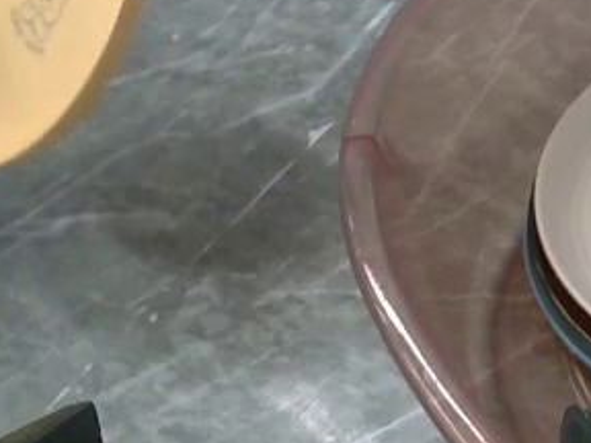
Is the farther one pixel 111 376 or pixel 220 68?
pixel 220 68

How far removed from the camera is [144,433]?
0.45m

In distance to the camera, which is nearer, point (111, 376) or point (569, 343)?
point (569, 343)

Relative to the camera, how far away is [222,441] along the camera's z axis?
433mm

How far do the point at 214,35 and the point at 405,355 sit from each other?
1.460ft

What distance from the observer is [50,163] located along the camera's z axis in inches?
24.41

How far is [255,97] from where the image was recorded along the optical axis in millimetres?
588

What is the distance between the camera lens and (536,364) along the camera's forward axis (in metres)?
0.40

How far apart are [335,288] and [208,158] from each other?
0.497 feet

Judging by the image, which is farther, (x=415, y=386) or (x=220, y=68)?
(x=220, y=68)

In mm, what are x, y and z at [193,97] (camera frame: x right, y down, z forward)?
(-73, -88, 610)

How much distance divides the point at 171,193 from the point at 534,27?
0.869 ft

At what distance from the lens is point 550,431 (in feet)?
1.23

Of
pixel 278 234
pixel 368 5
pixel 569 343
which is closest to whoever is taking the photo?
pixel 569 343

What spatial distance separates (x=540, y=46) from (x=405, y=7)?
0.22 metres

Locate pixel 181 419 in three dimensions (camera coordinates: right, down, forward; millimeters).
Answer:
(-64, 111, 449)

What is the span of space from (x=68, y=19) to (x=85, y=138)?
0.19 meters

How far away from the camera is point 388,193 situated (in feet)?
0.99

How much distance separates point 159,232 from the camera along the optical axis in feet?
1.78

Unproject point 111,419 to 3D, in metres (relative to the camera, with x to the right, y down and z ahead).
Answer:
(-0.106, 0.115, 0.465)

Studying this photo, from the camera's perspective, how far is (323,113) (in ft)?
1.82

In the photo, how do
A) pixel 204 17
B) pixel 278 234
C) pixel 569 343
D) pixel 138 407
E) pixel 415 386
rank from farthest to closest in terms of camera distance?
1. pixel 204 17
2. pixel 278 234
3. pixel 138 407
4. pixel 569 343
5. pixel 415 386

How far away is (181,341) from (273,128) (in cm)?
16.5
